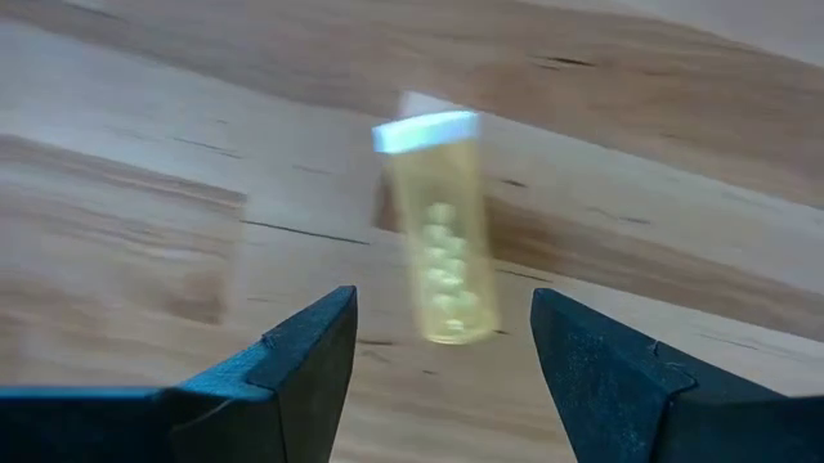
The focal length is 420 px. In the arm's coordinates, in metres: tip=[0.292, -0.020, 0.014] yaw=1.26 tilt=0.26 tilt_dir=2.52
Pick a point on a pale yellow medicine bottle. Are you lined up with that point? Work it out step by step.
Pale yellow medicine bottle: pixel (442, 232)
Going straight down, the gripper lands at: (440, 287)
Error right in the image ≈ 0.000 m
Error up in the image ≈ 0.018 m
Image right, in the arm's axes = (cos(yaw), sin(yaw)) = (cos(1.26), sin(1.26)) = (0.306, 0.952)
Image up, in the arm's axes = (-sin(yaw), cos(yaw)) = (-0.952, 0.306)
Move = error right · image right + error up · image up = 0.000 · (0.306, 0.952) + 0.018 · (-0.952, 0.306) = (-0.017, 0.006) m
New position = tip + move = (0.292, -0.020) + (-0.017, 0.006) = (0.275, -0.014) m
Length of the move = √((-0.017)² + 0.006²) = 0.018 m
Lined up (within 0.02 m)? 0.018 < 0.02, so yes
